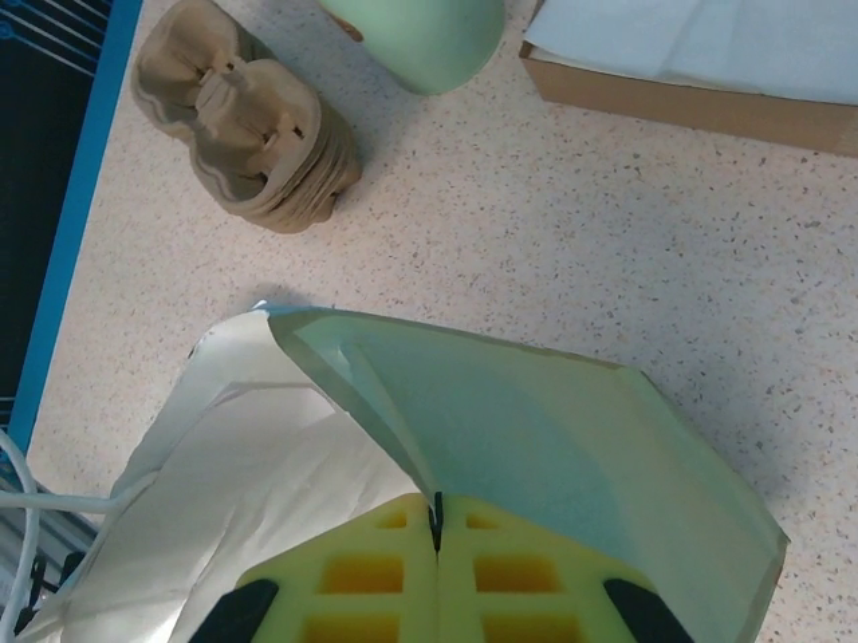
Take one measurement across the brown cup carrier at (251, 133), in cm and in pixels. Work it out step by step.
Real size ≈ 21.3 cm
Endpoints: (148, 39), (332, 207)
Size in pixels = √((332 − 148)² + (207 − 39)²) = 249 px
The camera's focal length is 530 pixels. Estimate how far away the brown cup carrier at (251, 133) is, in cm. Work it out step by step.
Depth = focal length × real size ÷ size in pixels = 530 × 21.3 ÷ 249 = 45.3 cm
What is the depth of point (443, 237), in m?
0.401
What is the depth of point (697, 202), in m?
0.322
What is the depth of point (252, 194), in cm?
39.0
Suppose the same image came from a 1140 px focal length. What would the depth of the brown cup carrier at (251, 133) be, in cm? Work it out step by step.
Depth = focal length × real size ÷ size in pixels = 1140 × 21.3 ÷ 249 = 97.5 cm
